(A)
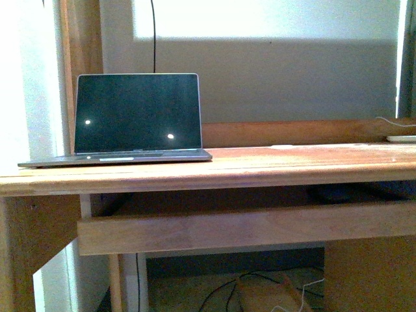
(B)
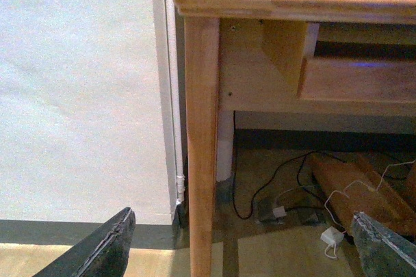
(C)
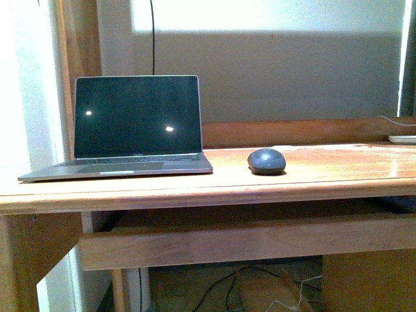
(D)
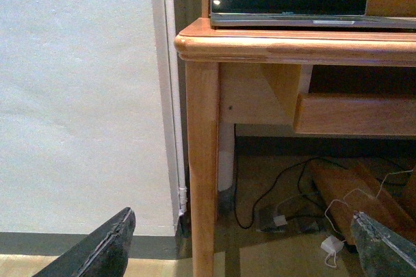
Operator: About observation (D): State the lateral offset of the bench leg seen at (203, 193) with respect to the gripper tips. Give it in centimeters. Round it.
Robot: Left 3cm
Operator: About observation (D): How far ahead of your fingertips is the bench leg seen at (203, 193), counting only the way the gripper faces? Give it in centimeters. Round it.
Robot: Roughly 25cm
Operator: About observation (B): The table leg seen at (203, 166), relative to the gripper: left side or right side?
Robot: Left
